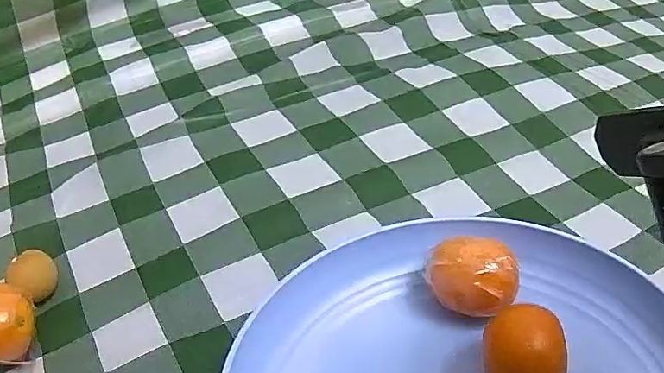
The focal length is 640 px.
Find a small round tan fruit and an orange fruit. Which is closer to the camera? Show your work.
Small round tan fruit: at (32, 270), depth ≈ 28.5 cm
Orange fruit: at (521, 341), depth ≈ 24.2 cm
Compare the depths: 24.2 < 28.5
Closer to the camera: orange fruit
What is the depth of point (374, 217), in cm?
33.7
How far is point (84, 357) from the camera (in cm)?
27.3
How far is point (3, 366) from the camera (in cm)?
26.7
